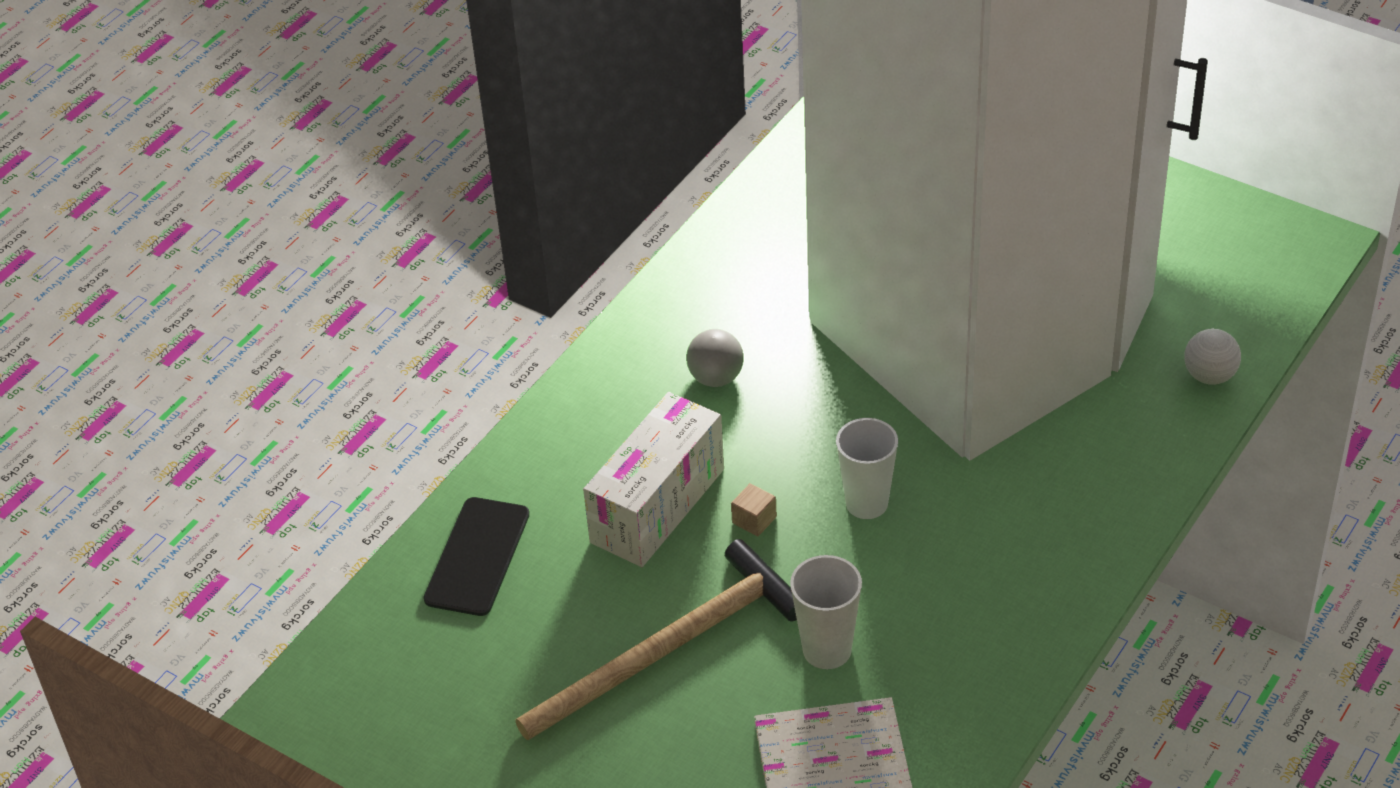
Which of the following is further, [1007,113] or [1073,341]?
[1073,341]

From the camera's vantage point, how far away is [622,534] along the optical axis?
2665 millimetres

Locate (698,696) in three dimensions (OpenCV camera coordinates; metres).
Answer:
(-0.002, 0.311, 2.565)

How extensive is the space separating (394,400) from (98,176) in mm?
809

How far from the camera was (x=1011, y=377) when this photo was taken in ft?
8.932

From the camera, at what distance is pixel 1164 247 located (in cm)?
299.4

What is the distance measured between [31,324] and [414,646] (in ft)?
5.783

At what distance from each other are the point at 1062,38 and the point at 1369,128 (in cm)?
65.2

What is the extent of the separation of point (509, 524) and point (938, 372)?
0.498 m

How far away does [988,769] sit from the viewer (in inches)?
97.87

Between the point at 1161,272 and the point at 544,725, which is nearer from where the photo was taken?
the point at 544,725

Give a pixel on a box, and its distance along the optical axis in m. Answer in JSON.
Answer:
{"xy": [654, 479], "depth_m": 2.654}

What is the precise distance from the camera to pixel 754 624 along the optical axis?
262.6 cm

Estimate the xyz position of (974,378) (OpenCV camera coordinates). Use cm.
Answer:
(29.5, -1.7, 267.8)

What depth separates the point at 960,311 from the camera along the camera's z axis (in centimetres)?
262.5

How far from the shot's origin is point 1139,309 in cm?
287.2

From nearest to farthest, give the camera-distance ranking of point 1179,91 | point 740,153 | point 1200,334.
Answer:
1. point 1200,334
2. point 1179,91
3. point 740,153

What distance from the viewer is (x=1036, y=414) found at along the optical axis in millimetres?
2801
